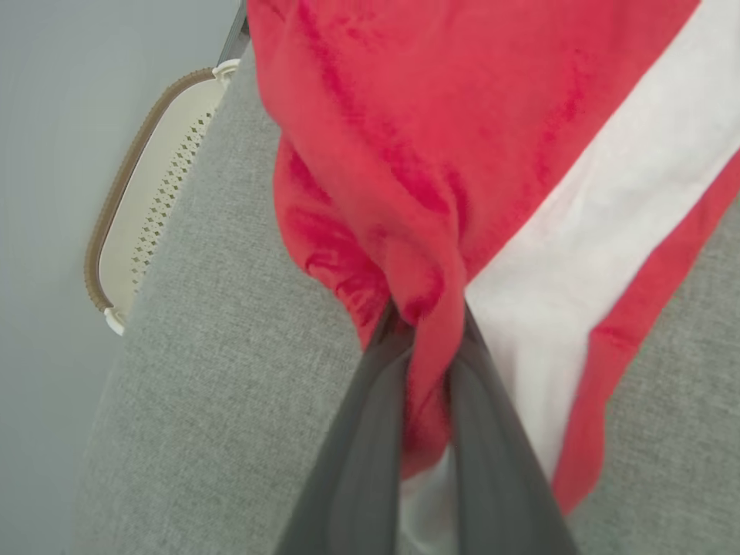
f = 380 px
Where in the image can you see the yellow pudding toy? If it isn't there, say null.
null
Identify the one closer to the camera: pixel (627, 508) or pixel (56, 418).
Pixel (627, 508).
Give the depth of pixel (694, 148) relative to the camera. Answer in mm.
102 millimetres.
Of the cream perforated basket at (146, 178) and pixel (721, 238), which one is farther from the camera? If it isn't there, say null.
The cream perforated basket at (146, 178).
